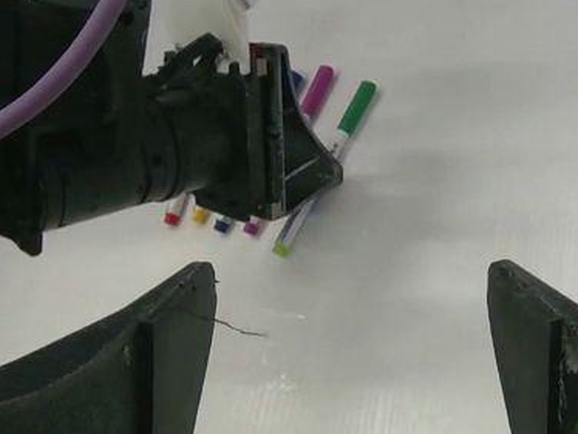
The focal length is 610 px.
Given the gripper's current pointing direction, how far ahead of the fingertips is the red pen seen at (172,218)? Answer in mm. I'd say 213 mm.
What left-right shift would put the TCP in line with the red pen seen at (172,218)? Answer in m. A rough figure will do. About 0.14 m left.
